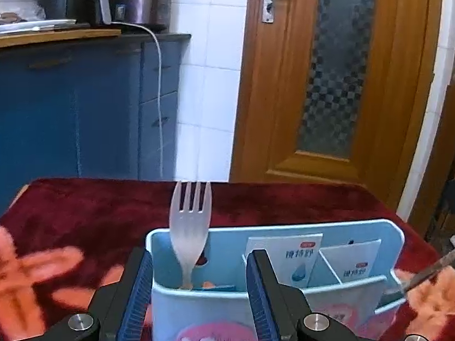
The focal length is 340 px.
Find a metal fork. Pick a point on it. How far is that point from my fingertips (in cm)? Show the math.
Where the fingertips would meet: at (202, 258), depth: about 13.1 cm
Metal fork: at (189, 217), depth: about 21.0 cm
Forward = object depth - fingertip depth = 21.0 - 13.1 = 7.9 cm
Right of the fingertips: about -0.8 cm
Down from the fingertips: about -0.6 cm
Straight-line distance = sqrt(forward^2 + right^2 + down^2) = sqrt(7.9^2 + (-0.8)^2 + (-0.6)^2) = 8.0 cm
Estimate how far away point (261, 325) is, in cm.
9.2
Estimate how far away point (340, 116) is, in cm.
137.2
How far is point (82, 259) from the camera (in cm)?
32.3
